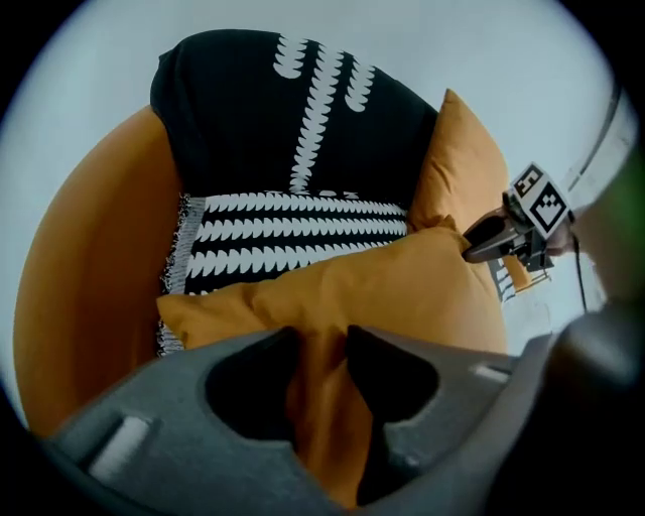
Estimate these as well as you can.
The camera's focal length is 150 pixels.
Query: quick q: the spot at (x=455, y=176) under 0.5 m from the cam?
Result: Yes.
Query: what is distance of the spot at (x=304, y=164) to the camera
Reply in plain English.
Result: The range from the camera to the spot at (x=304, y=164) is 0.293 m.
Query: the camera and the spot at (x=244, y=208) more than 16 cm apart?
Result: Yes.
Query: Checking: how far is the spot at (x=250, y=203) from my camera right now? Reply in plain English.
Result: The distance between the lens and the spot at (x=250, y=203) is 0.287 m.
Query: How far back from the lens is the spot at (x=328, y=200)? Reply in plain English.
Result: Along the camera's viewing axis, the spot at (x=328, y=200) is 0.354 m out.
